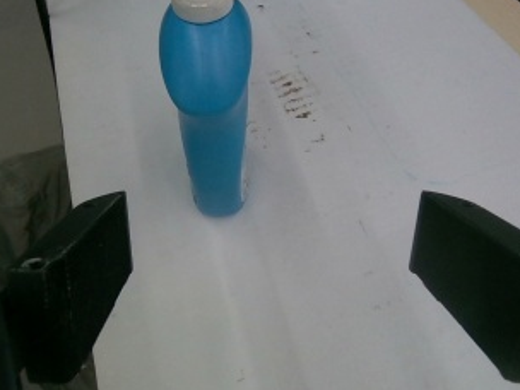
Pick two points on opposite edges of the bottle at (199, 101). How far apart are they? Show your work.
True size ≈ 4.2 cm
Edge pixels: (173, 101), (247, 101)
Size in pixels = 247 - 173 = 74 px
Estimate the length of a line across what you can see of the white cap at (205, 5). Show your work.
True size ≈ 3.0 cm
Edge pixels: (173, 5), (231, 5)
Size in pixels = 231 - 173 = 58 px
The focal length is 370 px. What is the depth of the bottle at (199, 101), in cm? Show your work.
Depth = focal length · true size / size in pixels = 370 · 4.2 / 74 = 21.0 cm
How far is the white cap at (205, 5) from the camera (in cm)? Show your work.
Depth = focal length · true size / size in pixels = 370 · 3.0 / 58 = 19.1 cm
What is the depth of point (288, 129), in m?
0.37
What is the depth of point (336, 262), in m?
0.30
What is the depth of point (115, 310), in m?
0.29
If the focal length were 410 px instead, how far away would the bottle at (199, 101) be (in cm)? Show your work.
Depth = focal length · true size / size in pixels = 410 · 4.2 / 74 = 23.3 cm
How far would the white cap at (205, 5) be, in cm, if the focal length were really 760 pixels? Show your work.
Depth = focal length · true size / size in pixels = 760 · 3.0 / 58 = 39.3 cm
